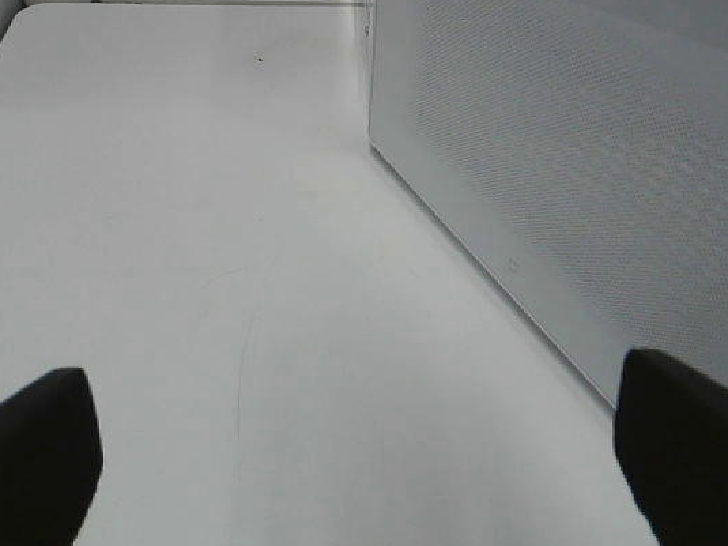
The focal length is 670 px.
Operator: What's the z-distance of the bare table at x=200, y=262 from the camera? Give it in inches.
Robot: It's about 18.2 inches away.
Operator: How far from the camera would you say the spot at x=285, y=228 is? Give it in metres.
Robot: The depth is 0.485 metres.
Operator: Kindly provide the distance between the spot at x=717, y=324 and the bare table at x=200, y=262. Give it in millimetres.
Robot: The distance is about 314 millimetres.
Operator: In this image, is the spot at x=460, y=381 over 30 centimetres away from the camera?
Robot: Yes
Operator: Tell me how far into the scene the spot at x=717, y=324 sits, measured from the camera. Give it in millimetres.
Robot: 303 millimetres from the camera.
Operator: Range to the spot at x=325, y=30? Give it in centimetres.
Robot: I'd say 66.0 centimetres.
